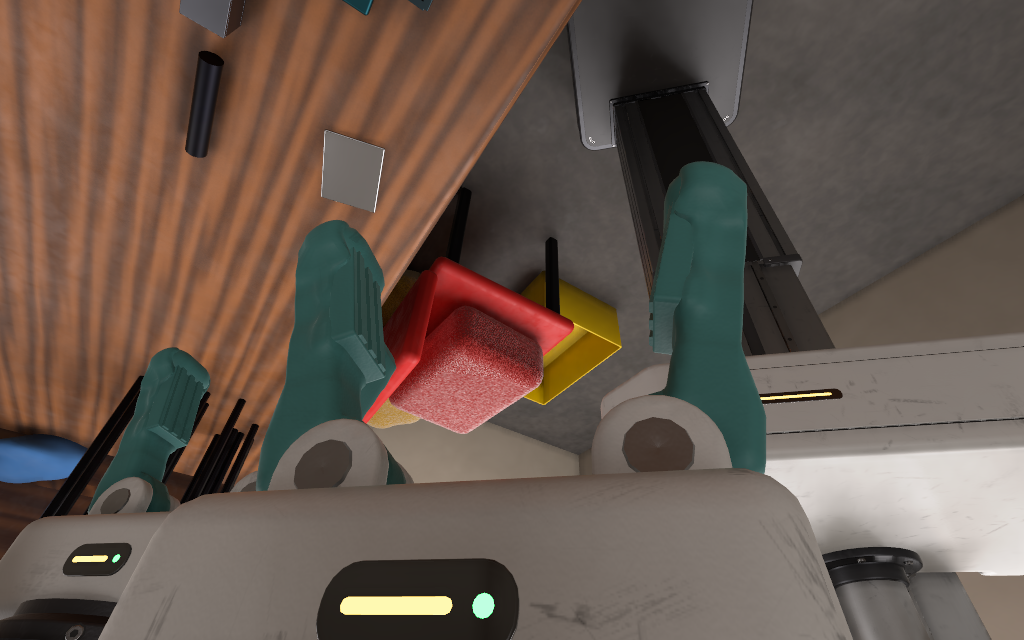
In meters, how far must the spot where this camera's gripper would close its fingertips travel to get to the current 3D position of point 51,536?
0.153

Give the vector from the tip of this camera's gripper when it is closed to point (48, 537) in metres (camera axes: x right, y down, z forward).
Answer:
(-0.129, 0.084, 0.012)

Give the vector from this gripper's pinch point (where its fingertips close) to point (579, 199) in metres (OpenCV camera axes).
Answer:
(0.241, -0.408, 1.585)

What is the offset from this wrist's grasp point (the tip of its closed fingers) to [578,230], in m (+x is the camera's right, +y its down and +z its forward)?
(0.252, -0.315, 1.685)

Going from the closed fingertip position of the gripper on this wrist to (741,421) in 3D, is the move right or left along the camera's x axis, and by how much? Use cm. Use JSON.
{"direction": "right", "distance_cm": 3.2}

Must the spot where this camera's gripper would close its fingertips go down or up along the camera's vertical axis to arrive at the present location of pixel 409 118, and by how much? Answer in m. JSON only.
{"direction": "up", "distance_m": 0.236}

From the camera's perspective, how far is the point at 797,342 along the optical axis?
636 millimetres

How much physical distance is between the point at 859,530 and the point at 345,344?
435 millimetres

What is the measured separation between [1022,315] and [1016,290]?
91 millimetres

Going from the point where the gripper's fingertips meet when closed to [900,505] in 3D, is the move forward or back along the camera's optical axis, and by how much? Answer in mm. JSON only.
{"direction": "forward", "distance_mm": 211}

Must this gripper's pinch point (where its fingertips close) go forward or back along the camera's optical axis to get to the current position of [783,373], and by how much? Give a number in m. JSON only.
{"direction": "forward", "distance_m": 0.202}

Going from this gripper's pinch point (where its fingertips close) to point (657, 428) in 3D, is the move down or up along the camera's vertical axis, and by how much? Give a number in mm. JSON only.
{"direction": "down", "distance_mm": 38}

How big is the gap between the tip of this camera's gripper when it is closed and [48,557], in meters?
0.152

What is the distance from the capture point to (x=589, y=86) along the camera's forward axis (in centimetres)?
118.4

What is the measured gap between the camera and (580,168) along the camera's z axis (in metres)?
1.617

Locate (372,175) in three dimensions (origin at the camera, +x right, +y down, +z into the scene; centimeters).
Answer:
(-19.7, -20.4, 67.4)

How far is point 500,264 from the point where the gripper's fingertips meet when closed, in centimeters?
183.8

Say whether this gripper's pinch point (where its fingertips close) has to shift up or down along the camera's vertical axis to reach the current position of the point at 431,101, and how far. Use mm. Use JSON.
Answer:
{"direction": "up", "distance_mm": 250}

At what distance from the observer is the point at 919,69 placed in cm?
134.8

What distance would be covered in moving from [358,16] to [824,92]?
143.5 cm
